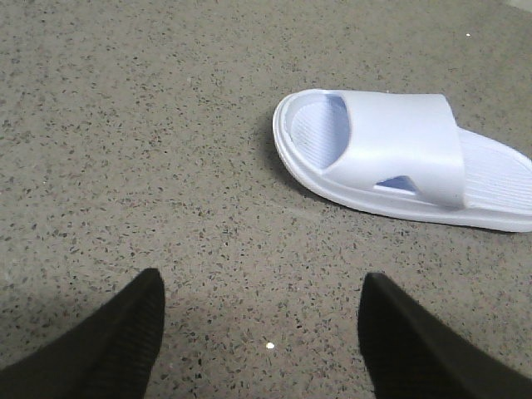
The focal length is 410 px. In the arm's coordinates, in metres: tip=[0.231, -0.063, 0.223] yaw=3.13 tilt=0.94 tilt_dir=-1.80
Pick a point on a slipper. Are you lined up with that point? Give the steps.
Slipper: at (386, 154)
Going straight down, the gripper lands at: (191, 359)
Error right in the image ≈ 0.106 m
Error up in the image ≈ 0.123 m
Image right, in the arm's axes = (cos(yaw), sin(yaw)) = (cos(3.13), sin(3.13)) = (-1.000, 0.012)
Image up, in the arm's axes = (-sin(yaw), cos(yaw)) = (-0.012, -1.000)
Move = error right × image right + error up × image up = 0.106 × (-1.000, 0.012) + 0.123 × (-0.012, -1.000) = (-0.107, -0.122) m
Target = tip + move = (0.231, -0.063) + (-0.107, -0.122) = (0.124, -0.185) m
Length of the move = √((-0.107)² + (-0.122)²) = 0.162 m
Lined up (within 0.02 m)? 0.162 ≥ 0.02, so no
